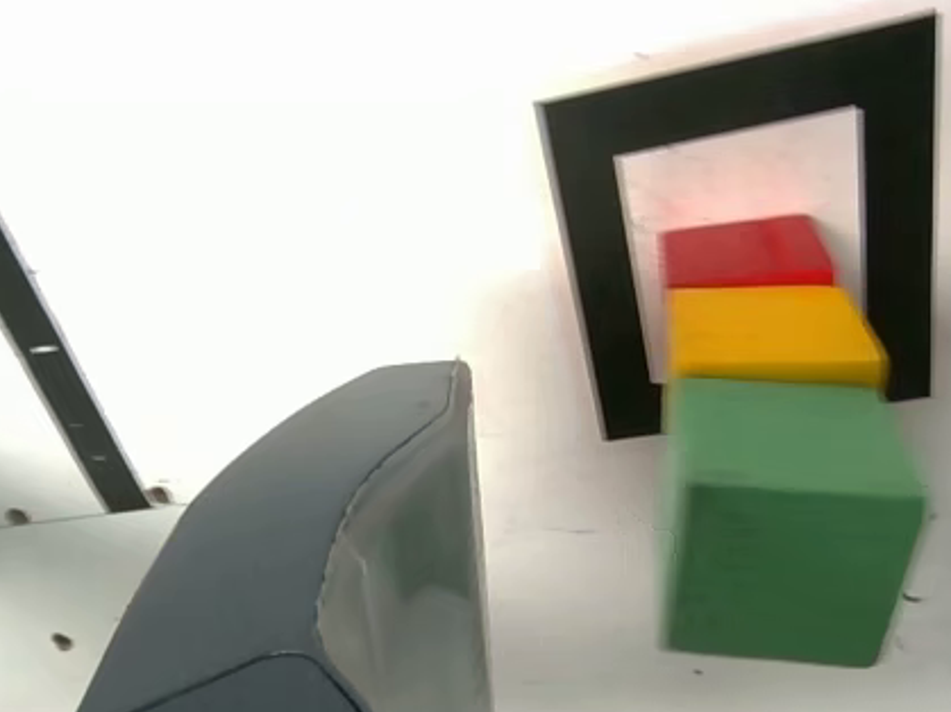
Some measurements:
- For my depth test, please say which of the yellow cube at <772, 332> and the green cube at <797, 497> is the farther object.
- The yellow cube is further.
